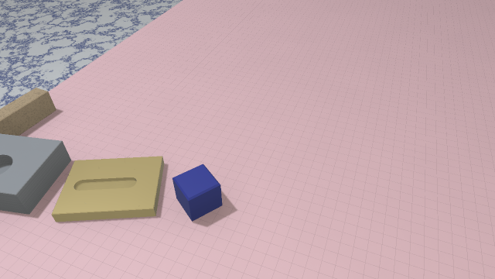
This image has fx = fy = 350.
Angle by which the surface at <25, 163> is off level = 0 deg
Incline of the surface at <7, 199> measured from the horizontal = 90 deg
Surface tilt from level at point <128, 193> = 0 deg
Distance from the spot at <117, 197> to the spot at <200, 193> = 8 centimeters
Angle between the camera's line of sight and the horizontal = 41 deg
